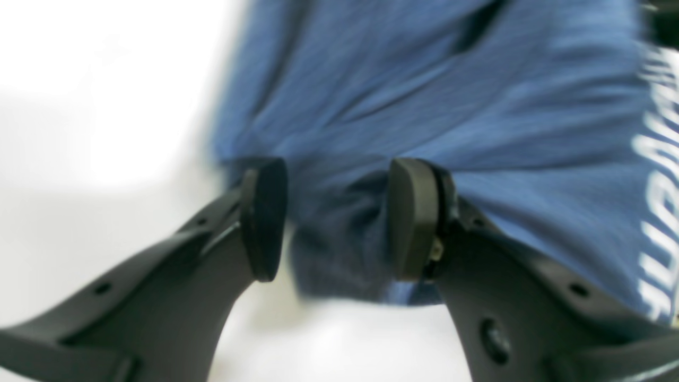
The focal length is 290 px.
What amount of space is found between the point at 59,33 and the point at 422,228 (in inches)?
6.12

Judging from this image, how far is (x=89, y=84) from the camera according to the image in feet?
0.371

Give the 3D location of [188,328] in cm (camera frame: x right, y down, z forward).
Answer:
(-3.7, 3.2, 6.8)

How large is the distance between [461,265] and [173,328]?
0.073 meters

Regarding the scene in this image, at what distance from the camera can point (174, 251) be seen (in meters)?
0.065

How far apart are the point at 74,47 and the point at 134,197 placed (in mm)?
63

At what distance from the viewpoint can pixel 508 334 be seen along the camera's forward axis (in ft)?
0.212

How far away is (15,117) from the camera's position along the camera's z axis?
108 mm

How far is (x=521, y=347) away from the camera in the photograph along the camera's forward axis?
2.41 inches

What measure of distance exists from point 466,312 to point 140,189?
12.9cm

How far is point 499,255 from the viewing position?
0.220ft

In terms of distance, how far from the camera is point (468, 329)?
7.9cm

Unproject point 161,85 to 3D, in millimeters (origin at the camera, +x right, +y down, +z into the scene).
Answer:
(-76, -45, 119)

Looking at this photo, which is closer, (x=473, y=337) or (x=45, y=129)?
(x=473, y=337)

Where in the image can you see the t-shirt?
(424,105)

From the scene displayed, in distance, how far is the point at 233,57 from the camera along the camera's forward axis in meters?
0.120

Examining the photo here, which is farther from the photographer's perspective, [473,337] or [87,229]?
[87,229]

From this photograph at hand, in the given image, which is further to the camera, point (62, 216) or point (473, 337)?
point (62, 216)
